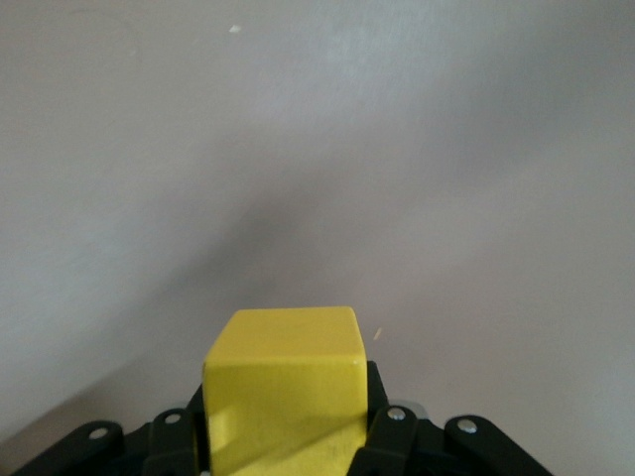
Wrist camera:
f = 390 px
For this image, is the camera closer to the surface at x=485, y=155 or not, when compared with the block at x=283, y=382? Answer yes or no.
no
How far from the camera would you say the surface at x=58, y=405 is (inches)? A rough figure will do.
14 inches
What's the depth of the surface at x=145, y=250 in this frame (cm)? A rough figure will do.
32 centimeters
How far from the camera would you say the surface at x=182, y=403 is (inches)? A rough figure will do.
14 inches
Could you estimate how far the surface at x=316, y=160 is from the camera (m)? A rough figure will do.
0.30 meters
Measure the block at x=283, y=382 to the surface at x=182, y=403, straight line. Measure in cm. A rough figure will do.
29 centimeters
